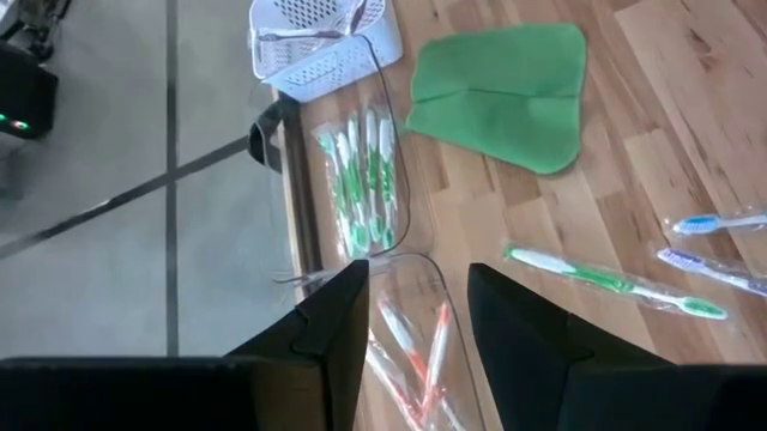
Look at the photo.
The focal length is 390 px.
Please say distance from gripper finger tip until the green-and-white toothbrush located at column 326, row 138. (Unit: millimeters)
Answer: 441 mm
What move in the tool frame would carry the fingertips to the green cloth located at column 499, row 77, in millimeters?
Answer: right 118 mm, up 57 mm, forward 376 mm
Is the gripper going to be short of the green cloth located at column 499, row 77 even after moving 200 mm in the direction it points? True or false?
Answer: true
